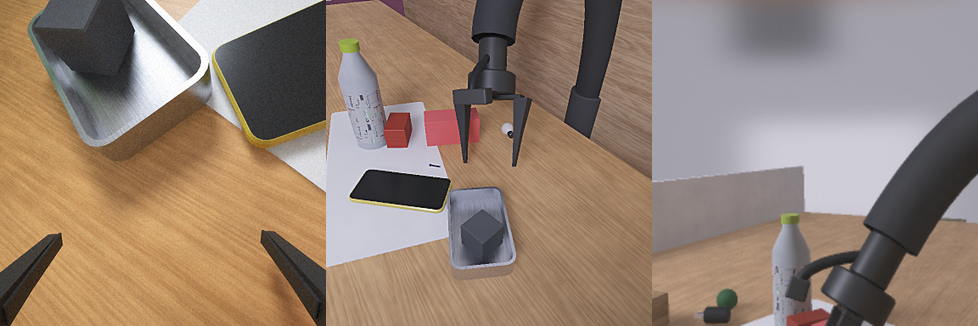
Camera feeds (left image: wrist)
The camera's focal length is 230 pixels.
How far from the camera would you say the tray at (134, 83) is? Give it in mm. 163 mm
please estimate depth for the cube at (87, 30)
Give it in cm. 13.4 cm
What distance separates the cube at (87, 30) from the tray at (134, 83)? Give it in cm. 4.3 cm
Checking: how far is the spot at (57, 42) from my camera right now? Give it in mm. 152 mm
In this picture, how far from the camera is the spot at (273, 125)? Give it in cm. 12.2 cm
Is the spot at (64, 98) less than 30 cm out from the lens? yes
